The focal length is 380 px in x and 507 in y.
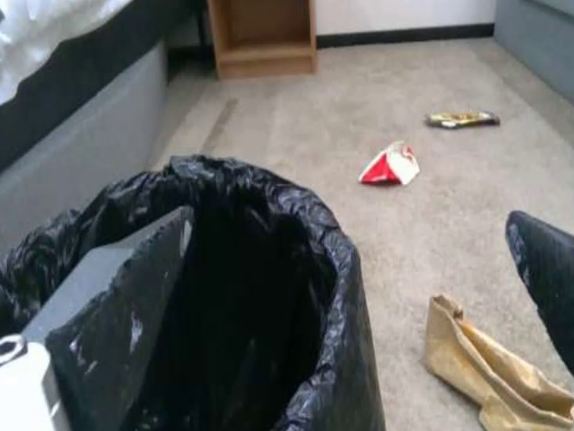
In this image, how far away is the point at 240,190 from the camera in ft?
1.100

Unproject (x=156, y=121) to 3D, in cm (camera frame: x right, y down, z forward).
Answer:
(-39.4, -21.6, 119.3)

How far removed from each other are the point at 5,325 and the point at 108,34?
787mm

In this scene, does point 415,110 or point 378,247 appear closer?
point 378,247

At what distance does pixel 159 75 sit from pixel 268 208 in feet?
3.507

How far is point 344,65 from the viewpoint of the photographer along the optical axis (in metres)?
1.557

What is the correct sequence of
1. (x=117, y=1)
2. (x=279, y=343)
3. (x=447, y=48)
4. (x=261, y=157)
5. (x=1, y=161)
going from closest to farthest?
(x=279, y=343) → (x=1, y=161) → (x=117, y=1) → (x=261, y=157) → (x=447, y=48)

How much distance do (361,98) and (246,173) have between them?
3.356ft

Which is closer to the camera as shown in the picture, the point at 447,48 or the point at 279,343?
the point at 279,343

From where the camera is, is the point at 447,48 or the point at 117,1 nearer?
the point at 117,1

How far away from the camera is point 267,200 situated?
32.1cm

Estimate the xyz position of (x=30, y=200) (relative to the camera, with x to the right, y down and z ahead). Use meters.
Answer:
(-0.422, -0.019, 0.664)

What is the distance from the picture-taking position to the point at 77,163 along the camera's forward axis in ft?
2.533

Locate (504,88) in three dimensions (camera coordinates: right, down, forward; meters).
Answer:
(0.735, -0.324, 1.219)

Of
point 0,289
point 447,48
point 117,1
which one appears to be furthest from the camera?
point 447,48

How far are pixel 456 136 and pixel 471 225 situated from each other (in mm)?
346

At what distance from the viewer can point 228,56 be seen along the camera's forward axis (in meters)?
1.540

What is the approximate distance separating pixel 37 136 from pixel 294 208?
0.597 meters

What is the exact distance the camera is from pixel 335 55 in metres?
1.682

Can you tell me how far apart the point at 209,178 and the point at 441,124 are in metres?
0.893

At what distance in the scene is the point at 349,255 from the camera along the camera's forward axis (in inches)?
9.50

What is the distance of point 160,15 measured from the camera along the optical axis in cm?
123.2

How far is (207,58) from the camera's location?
1.801 meters
